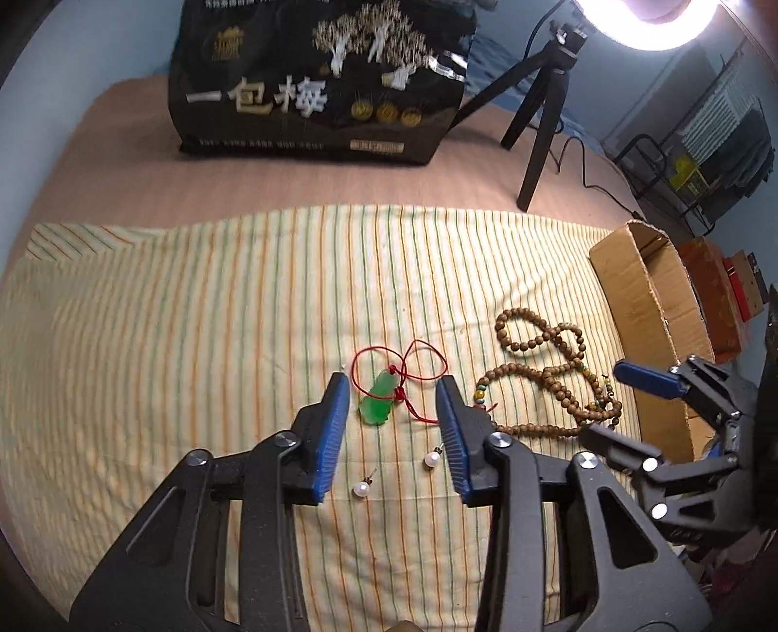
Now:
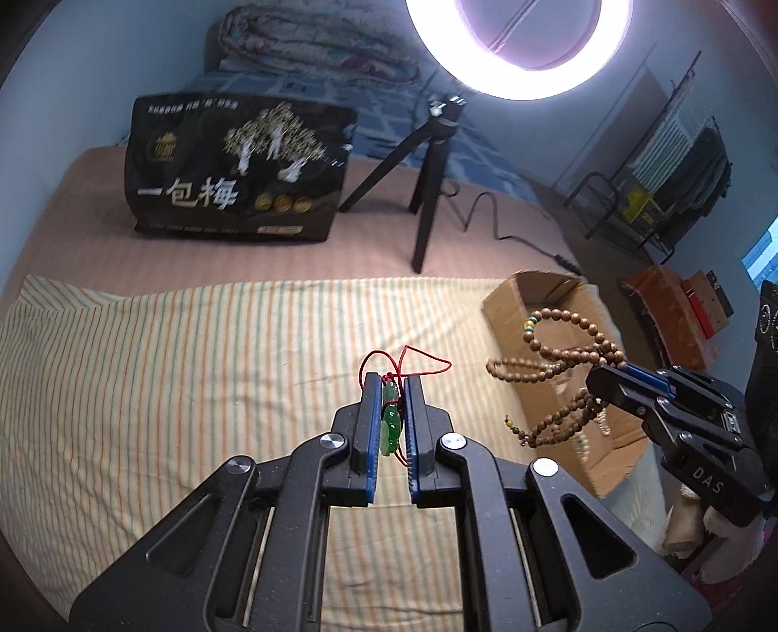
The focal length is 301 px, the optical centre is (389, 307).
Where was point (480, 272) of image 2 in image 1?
[579, 218]
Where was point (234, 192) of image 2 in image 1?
[323, 96]
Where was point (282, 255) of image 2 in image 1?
[380, 177]
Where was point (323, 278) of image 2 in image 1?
[436, 205]
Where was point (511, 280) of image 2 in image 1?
[627, 229]
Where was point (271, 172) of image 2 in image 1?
[372, 76]
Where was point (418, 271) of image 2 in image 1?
[525, 209]
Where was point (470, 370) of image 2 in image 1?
[588, 321]
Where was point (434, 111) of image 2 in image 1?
[559, 37]
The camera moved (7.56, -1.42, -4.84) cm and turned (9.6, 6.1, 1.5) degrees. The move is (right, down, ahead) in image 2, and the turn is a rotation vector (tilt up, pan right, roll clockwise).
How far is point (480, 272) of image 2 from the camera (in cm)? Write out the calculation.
In image 1: (579, 218)
Lens distortion: too large to triangulate
Estimated depth ~ 39.6 cm
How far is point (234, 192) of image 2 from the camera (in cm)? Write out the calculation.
In image 1: (323, 96)
Lens distortion: too large to triangulate
Estimated depth ~ 24.5 cm
